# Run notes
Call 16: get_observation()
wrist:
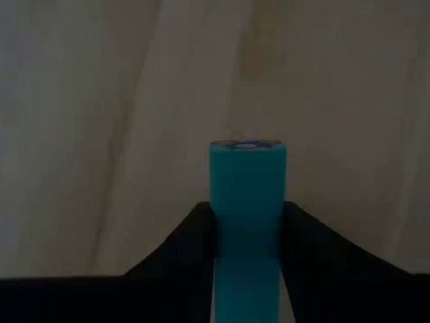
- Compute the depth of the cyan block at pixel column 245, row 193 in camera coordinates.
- Approximately 0.090 m
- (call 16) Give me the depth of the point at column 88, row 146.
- Approximately 0.154 m
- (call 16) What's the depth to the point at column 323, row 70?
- Approximately 0.143 m
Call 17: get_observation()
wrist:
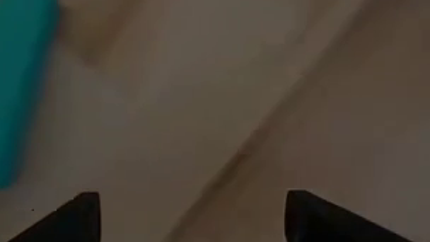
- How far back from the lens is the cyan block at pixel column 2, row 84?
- Approximately 0.164 m
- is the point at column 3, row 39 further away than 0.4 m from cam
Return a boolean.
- False
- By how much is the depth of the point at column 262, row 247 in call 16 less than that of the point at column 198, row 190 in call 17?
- 0.087 m
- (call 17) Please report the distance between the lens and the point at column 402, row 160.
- Approximately 0.183 m
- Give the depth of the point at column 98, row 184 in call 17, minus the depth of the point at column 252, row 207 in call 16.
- 0.088 m
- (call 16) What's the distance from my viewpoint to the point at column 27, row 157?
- Approximately 0.158 m
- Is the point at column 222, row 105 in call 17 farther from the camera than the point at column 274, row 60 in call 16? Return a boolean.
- True
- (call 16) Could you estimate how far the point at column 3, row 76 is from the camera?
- Approximately 0.162 m
